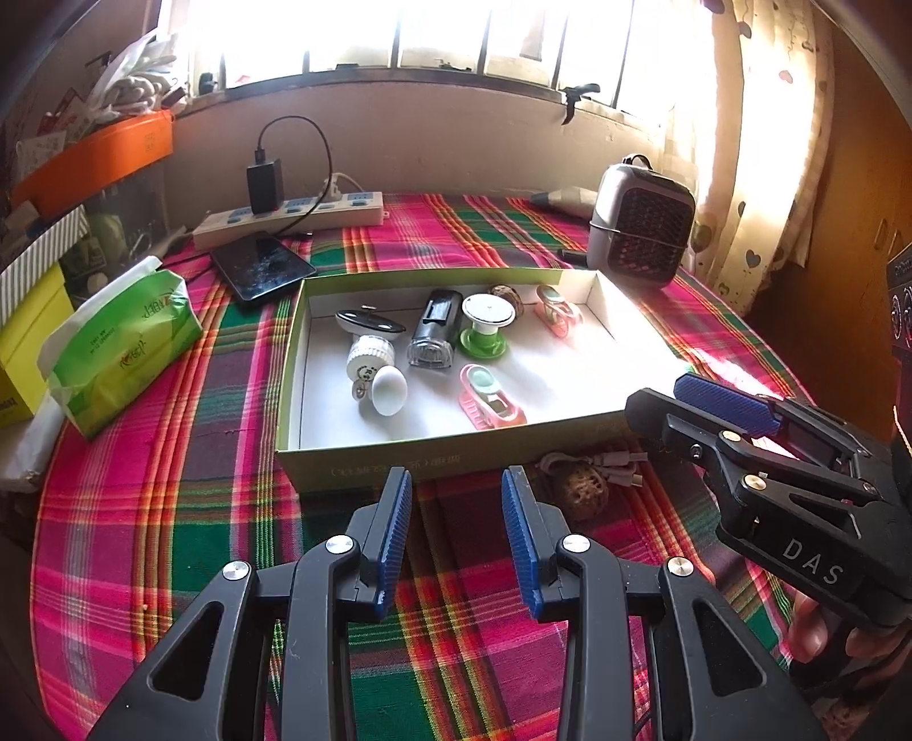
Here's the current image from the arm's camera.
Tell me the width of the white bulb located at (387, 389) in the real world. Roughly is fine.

About 2 cm.

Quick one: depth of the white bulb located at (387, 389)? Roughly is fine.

About 18 cm.

